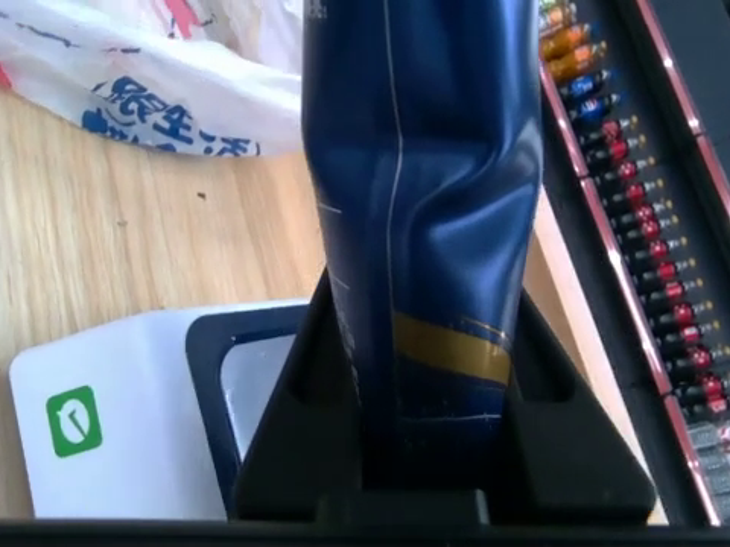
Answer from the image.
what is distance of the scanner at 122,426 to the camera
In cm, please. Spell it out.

fourteen centimetres

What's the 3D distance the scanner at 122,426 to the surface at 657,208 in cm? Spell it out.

one hundred eighty-nine centimetres

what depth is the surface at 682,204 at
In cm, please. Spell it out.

one hundred sixty-five centimetres

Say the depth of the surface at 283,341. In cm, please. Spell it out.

nineteen centimetres

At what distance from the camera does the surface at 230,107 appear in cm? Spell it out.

twenty-four centimetres

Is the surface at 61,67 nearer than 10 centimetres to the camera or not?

no

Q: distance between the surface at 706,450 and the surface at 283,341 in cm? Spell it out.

one hundred eighty-four centimetres

